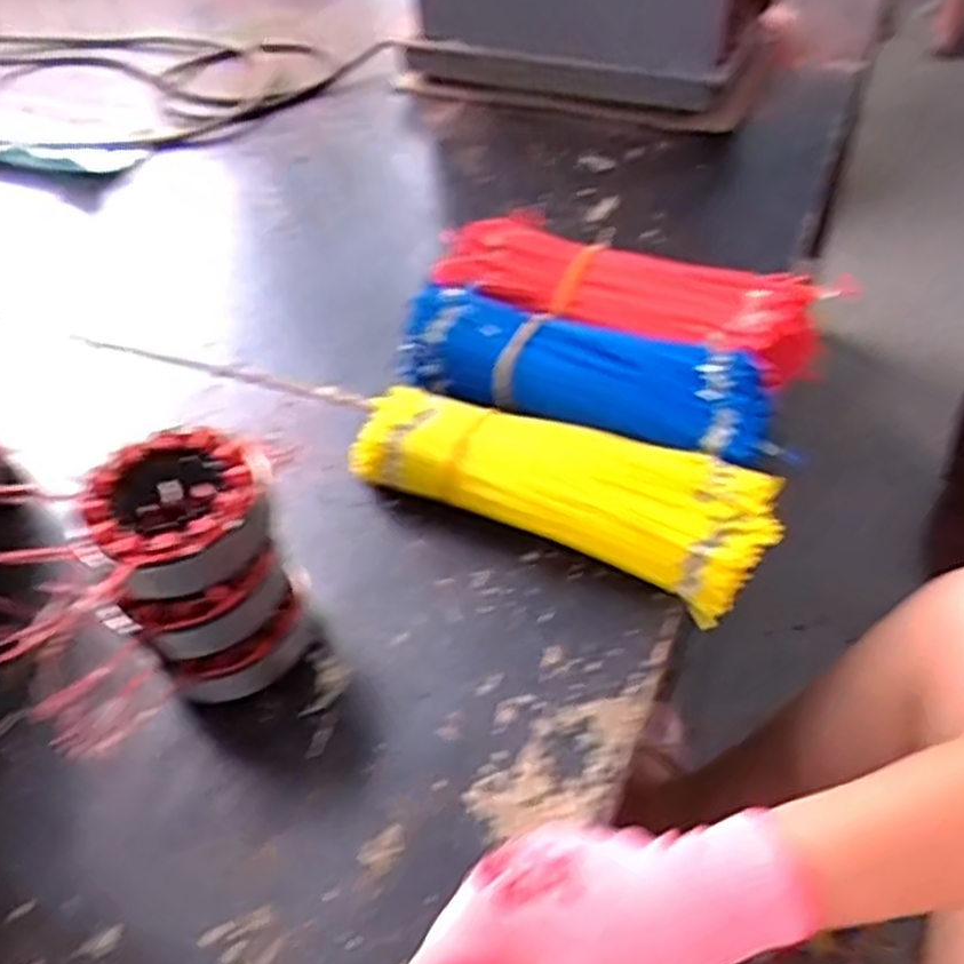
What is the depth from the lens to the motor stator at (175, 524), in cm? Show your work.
Edge pixels: (78, 513), (271, 513)
Physical size parallel to the image plane ≈ 9.4 cm
Apparent size = 271 − 78 = 193 px
Focal length ≈ 890 px
Distance from the camera = focal length × physical size / apparent size = 890 × 9.4 / 193 = 43.3 cm
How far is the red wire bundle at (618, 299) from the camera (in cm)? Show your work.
Edge pixels: (435, 264), (818, 339)
Physical size parallel to the image plane ≈ 26.9 cm
Apparent size = √((818 − 435)² + (339 − 264)²) = 390 px
Distance from the camera = focal length × physical size / apparent size = 890 × 26.9 / 390 = 61.4 cm
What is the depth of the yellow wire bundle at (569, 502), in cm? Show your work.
Edge pixels: (372, 399), (757, 565)
Physical size parallel to the image plane ≈ 25.1 cm
Apparent size = √((757 − 372)² + (565 − 399)²) = 419 px
Distance from the camera = focal length × physical size / apparent size = 890 × 25.1 / 419 = 53.3 cm
